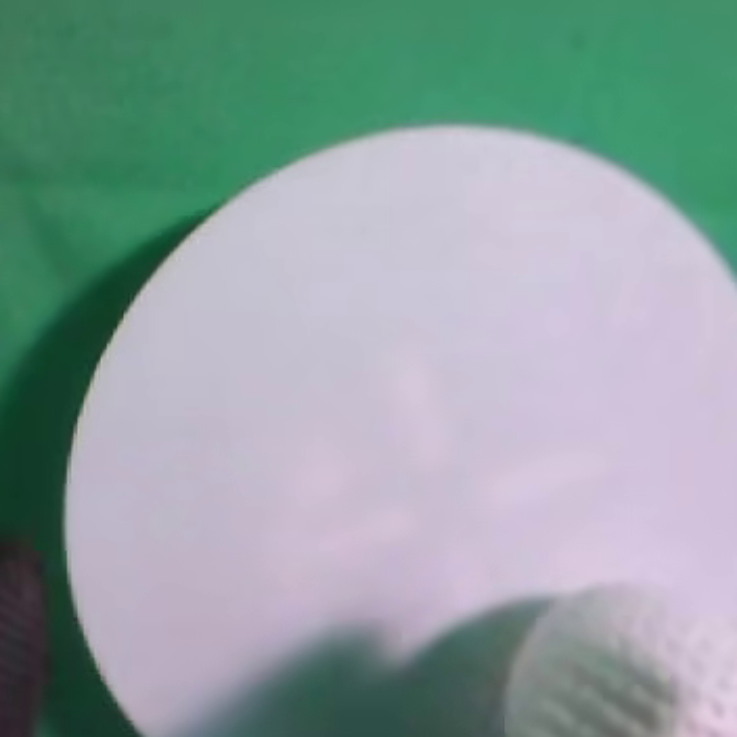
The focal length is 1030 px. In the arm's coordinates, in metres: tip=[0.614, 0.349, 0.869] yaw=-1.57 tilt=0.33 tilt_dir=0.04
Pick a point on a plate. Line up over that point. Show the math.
Plate: at (403, 407)
Going straight down, the gripper lands at: (421, 532)
Offset right in the image ≈ -0.003 m
Offset up in the image ≈ 0.021 m
Image right, in the arm's axes = (cos(yaw), sin(yaw)) = (cos(-1.57), sin(-1.57)) = (0.001, -1.000)
Image up, in the arm's axes = (-sin(yaw), cos(yaw)) = (1.000, 0.001)
Move = offset right × image right + offset up × image up = -0.003 × (0.001, -1.000) + 0.021 × (1.000, 0.001) = (0.021, 0.003) m
Goal = tip + move = (0.614, 0.349) + (0.021, 0.003) = (0.635, 0.352) m
Distance to move = √(0.021² + 0.003²) = 0.021 m
Lined up before moving (within 0.02 m)? 0.021 ≥ 0.02, so no
